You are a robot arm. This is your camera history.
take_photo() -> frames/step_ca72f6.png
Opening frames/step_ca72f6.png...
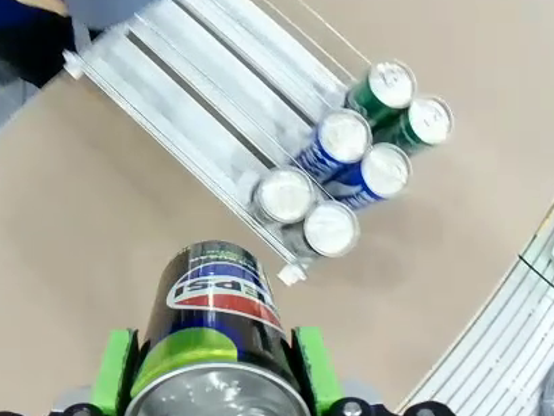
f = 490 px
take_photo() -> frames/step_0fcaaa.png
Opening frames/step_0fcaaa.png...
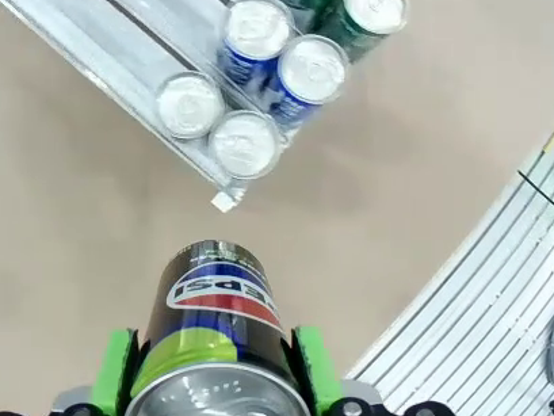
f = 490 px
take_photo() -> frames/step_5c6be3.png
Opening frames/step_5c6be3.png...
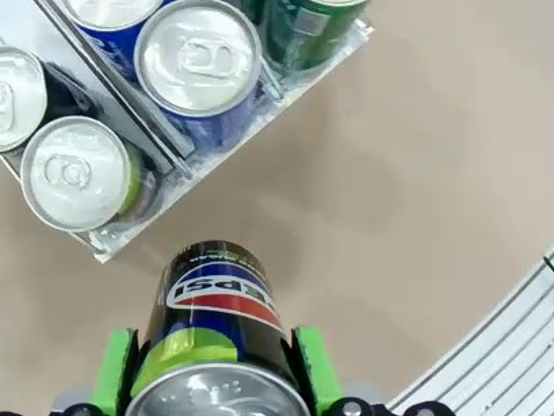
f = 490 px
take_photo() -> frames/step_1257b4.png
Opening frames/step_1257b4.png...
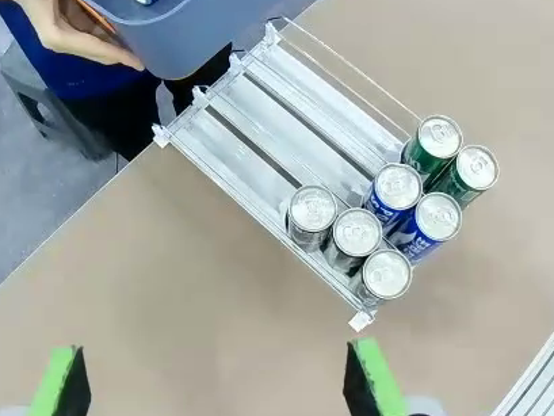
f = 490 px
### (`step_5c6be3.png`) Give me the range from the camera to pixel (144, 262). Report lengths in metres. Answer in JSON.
{"estimate_m": 0.331}

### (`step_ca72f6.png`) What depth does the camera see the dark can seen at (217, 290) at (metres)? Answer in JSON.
{"estimate_m": 0.146}

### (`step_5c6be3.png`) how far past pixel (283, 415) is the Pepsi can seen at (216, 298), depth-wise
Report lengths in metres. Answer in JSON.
{"estimate_m": 0.032}

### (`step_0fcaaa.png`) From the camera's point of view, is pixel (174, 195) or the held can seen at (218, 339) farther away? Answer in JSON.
{"estimate": "pixel (174, 195)"}

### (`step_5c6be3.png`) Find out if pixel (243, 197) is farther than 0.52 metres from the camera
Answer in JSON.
{"estimate": false}

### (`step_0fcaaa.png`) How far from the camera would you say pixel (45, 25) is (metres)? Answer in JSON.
{"estimate_m": 0.446}

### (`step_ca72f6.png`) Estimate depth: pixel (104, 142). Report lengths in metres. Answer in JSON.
{"estimate_m": 0.543}

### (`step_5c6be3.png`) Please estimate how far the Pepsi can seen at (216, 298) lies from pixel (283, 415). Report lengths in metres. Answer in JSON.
{"estimate_m": 0.044}

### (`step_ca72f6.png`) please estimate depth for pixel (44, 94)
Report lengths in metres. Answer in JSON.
{"estimate_m": 0.535}

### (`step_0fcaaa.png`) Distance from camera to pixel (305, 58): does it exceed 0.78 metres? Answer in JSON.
{"estimate": false}

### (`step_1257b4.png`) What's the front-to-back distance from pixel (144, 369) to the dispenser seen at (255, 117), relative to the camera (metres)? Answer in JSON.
{"estimate_m": 0.091}

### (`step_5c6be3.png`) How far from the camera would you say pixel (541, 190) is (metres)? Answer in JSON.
{"estimate_m": 0.360}

